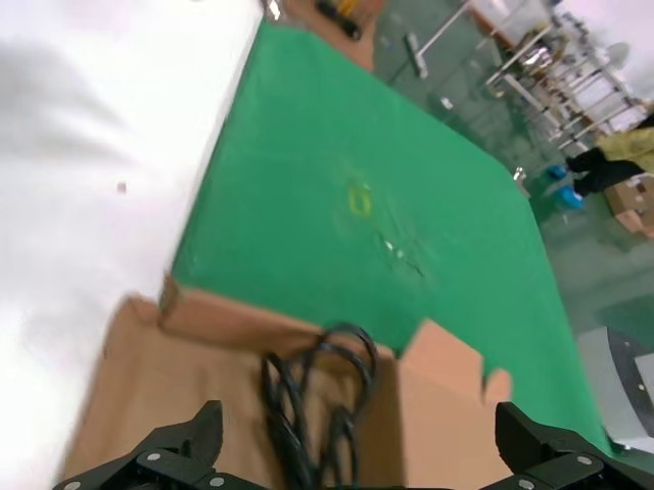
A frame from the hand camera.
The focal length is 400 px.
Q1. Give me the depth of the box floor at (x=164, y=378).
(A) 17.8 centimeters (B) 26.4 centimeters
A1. B

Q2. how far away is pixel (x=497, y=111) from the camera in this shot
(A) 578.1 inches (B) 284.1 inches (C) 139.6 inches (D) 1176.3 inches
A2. C

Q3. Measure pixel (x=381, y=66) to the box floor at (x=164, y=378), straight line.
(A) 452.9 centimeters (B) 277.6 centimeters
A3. B

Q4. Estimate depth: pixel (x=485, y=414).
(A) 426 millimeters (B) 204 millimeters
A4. A

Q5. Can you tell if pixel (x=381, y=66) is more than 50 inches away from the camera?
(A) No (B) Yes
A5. B

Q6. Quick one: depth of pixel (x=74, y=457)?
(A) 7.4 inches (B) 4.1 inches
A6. A

